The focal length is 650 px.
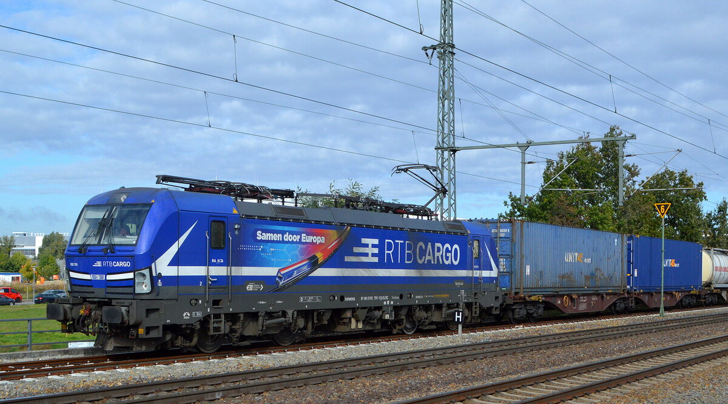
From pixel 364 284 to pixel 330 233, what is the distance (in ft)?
6.59

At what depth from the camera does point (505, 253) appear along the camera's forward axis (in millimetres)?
24609

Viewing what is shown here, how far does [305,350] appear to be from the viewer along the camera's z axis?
15.8 meters

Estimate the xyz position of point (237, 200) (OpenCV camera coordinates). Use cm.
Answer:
(-303, -4, 1555)

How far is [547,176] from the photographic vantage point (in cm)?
5934

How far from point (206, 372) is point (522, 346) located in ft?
26.4

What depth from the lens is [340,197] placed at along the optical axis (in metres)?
18.4

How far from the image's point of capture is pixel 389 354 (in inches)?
567

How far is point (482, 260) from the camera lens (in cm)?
2266

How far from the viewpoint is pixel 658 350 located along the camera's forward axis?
16109 mm

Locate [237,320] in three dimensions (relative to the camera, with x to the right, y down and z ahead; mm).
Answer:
(-2963, 2771, 15211)

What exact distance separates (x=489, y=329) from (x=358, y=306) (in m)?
5.87

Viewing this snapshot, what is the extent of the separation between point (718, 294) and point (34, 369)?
42695 millimetres

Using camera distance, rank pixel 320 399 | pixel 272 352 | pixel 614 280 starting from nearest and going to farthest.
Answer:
pixel 320 399, pixel 272 352, pixel 614 280

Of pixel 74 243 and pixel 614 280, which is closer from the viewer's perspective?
pixel 74 243

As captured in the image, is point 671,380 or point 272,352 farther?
point 272,352

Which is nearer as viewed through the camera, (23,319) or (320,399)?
(320,399)

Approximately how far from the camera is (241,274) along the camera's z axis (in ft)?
49.2

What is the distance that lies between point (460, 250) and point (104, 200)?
460 inches

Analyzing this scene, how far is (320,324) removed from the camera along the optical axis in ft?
58.9

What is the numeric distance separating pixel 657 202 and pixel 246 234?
6197 centimetres

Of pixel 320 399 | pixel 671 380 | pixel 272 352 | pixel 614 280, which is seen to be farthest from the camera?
pixel 614 280

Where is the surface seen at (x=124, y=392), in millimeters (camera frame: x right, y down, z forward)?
(-3763, 2995, 10211)
